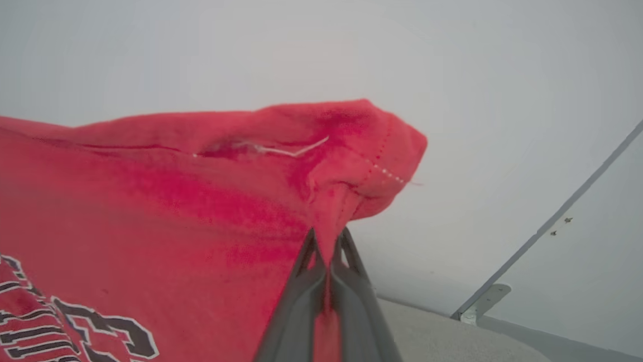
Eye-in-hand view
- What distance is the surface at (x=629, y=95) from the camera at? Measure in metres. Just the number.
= 0.31
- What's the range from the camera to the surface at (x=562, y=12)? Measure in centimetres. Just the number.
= 27
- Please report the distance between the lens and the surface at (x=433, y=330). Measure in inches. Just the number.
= 16
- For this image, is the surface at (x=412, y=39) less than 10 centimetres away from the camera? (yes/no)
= no
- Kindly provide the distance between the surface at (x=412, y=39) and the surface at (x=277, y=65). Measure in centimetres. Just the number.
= 17
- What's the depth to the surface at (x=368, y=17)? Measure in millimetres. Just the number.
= 309
